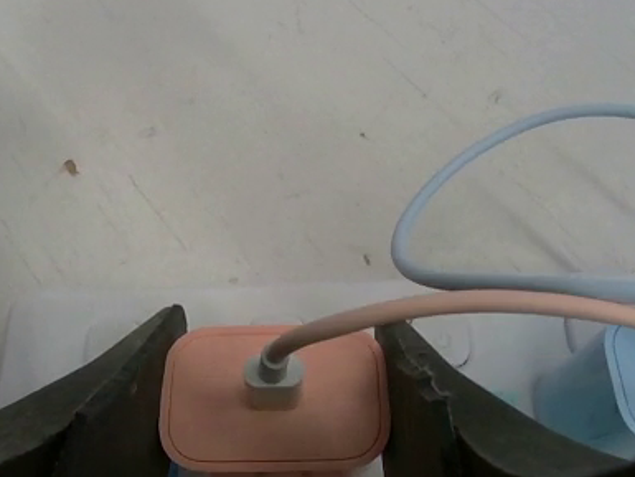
How far back from the lens is pixel (208, 73)? Give it in cm. A rough figure will do. Approximately 22 centimeters
how far apart pixel (218, 28) and pixel (599, 132)
Give it in cm. A rough figure will do. Approximately 13 centimeters
What's the camera's distance to pixel (343, 14)? Give it in cm. A rough figure will do. Approximately 23 centimeters
